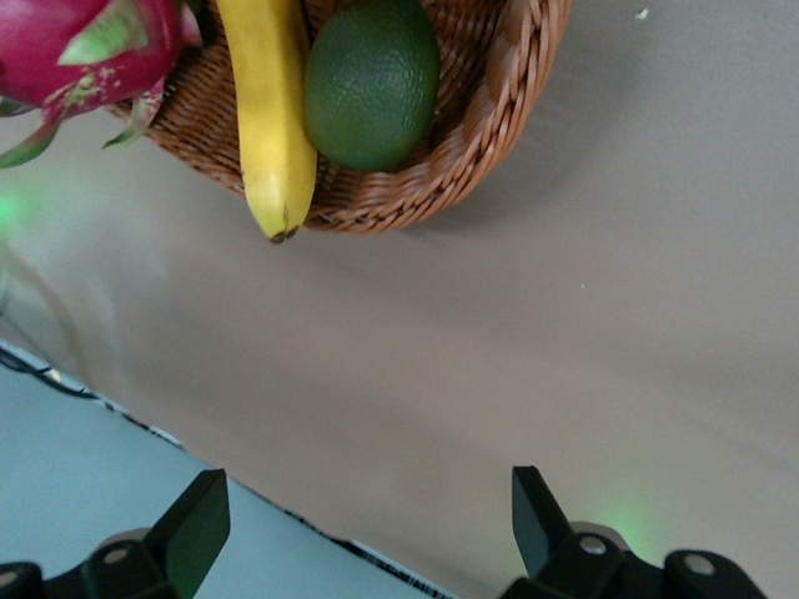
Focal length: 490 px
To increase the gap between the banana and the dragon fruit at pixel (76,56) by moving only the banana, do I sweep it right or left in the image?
Right
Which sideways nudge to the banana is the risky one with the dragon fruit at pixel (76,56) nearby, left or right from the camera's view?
Left
